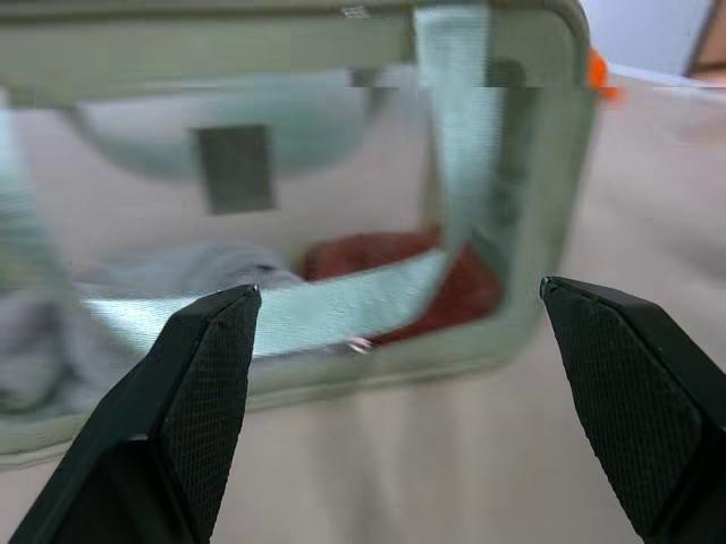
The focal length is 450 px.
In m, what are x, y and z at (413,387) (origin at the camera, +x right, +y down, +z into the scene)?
(0.022, 0.049, 0.190)

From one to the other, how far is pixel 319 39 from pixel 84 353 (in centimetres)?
16.1

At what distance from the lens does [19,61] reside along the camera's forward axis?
0.122 metres

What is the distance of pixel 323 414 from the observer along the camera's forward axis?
7.01 inches

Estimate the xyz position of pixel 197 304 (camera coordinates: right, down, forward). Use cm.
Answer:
(-3.3, 0.6, 8.8)

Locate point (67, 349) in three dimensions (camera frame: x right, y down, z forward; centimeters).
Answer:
(-12.9, 3.4, 19.3)

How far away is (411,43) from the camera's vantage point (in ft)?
0.477

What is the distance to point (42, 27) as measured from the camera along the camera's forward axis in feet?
0.392

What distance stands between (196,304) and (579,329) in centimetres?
7.5

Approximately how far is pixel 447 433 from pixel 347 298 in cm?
6.5

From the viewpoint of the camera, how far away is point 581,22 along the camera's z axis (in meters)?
0.154

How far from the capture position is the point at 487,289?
210mm

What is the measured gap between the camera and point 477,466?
0.161 meters

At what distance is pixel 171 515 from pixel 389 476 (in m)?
0.111

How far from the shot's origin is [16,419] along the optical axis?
0.171m

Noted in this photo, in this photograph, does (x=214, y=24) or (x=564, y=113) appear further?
(x=564, y=113)

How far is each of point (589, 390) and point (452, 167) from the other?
9.8 cm

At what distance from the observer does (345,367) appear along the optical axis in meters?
0.196

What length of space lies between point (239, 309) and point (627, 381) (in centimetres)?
7.0

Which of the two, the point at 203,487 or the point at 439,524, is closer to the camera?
the point at 203,487

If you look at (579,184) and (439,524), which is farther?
(579,184)

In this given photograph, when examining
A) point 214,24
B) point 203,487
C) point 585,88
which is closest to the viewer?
point 203,487

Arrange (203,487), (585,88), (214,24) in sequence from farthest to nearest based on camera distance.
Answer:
(585,88), (214,24), (203,487)
